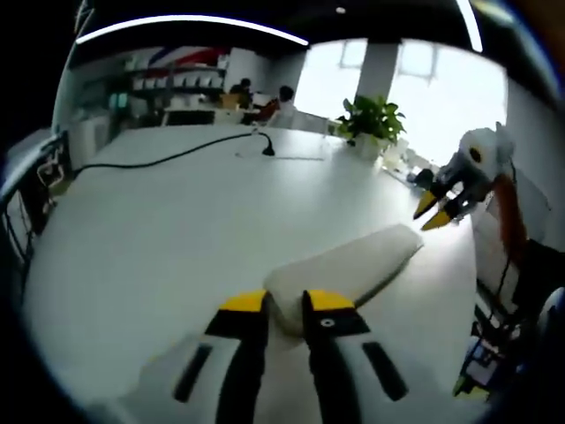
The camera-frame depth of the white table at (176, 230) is 186 millimeters.
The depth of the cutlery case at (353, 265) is 160 millimeters.
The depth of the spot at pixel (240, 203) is 263 millimeters.
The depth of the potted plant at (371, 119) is 797 millimeters.
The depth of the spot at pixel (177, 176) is 296 millimeters.
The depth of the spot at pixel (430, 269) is 211 millimeters.
